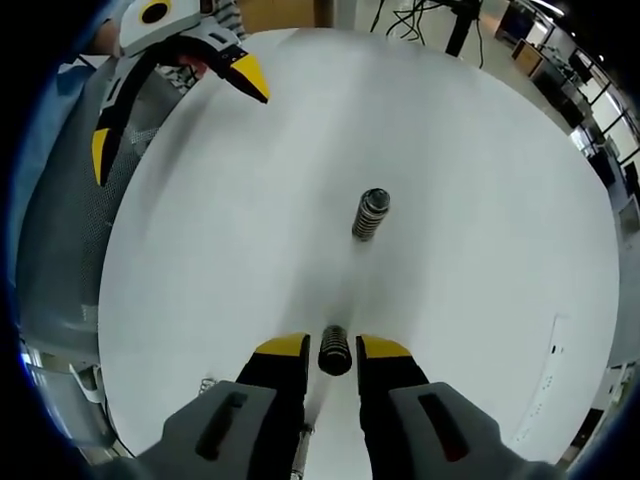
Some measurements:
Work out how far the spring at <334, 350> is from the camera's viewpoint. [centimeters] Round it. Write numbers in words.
ten centimetres
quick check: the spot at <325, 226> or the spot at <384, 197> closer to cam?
the spot at <384, 197>
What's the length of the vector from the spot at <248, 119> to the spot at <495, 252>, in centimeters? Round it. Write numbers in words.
twenty-eight centimetres
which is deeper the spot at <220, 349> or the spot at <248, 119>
the spot at <248, 119>
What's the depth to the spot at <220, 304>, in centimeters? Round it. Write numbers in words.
fifteen centimetres
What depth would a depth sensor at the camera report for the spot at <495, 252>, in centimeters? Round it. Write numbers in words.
fifteen centimetres
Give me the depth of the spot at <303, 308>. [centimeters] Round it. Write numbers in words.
fourteen centimetres
